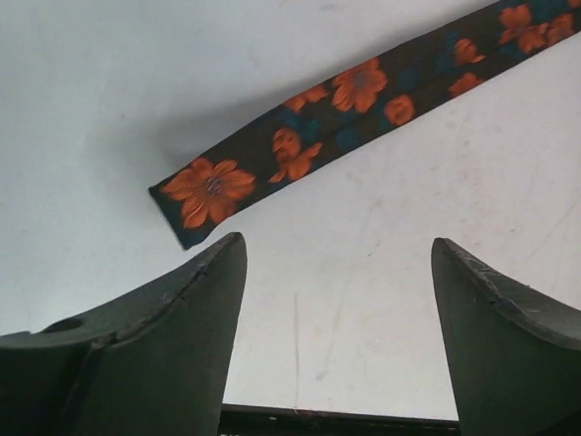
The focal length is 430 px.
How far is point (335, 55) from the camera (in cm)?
28.4
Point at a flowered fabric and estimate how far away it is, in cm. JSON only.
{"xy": [379, 95], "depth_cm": 28.8}
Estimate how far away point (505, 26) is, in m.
0.343
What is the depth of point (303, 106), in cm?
26.1
